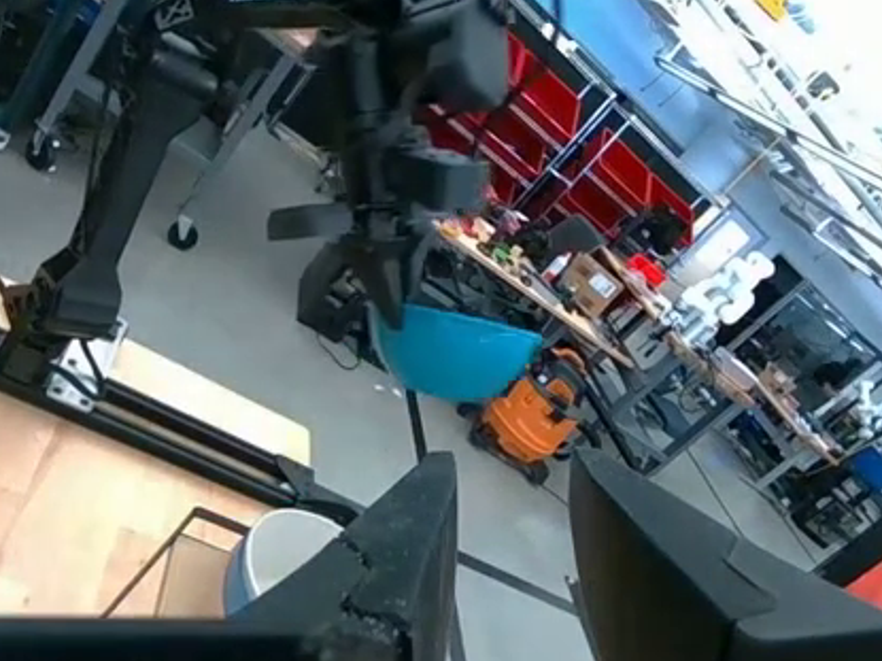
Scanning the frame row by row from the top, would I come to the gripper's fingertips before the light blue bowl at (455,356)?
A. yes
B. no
B
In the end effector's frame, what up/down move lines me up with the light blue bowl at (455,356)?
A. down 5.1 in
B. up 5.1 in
A
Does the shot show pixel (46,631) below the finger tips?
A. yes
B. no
A
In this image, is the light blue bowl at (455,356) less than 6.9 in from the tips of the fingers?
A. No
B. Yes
A
